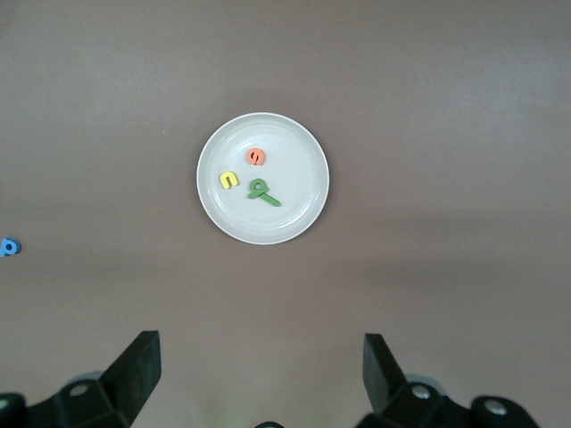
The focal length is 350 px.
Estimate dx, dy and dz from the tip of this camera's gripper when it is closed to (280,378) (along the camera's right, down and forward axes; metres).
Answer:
(-0.002, 0.236, 0.458)

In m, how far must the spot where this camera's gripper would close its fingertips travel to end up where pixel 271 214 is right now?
0.391

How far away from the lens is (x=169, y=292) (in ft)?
1.928

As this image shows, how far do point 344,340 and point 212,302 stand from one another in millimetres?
238

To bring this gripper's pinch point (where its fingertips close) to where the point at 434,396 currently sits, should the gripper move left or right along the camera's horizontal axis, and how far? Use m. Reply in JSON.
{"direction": "right", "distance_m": 0.054}

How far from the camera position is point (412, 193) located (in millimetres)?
543

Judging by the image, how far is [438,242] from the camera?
560 mm

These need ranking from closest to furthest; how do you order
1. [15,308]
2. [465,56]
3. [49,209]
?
1. [465,56]
2. [49,209]
3. [15,308]

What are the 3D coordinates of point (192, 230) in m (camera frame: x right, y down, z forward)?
(-0.155, 0.025, 0.562)

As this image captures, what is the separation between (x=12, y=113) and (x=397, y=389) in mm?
649

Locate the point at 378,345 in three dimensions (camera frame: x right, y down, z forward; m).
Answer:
(0.035, 0.050, 0.133)

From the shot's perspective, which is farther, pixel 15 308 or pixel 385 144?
pixel 15 308

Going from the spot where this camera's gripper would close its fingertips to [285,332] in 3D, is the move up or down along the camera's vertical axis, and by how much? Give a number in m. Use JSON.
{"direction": "down", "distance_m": 0.144}

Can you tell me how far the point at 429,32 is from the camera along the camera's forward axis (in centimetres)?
49.1

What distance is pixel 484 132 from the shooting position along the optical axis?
0.521 metres

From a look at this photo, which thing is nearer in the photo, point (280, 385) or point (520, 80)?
point (520, 80)

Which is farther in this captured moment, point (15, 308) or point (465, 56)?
point (15, 308)

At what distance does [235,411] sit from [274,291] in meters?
0.256

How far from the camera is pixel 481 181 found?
1.764ft

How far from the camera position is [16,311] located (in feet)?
1.964

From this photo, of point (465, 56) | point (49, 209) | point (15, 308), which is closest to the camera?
point (465, 56)

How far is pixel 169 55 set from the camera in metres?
0.501

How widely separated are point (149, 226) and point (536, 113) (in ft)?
2.053

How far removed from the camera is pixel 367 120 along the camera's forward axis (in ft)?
1.703

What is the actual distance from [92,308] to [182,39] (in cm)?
46.9

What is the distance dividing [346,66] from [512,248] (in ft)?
1.302

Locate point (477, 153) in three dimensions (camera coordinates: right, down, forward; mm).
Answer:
(293, -95, 529)
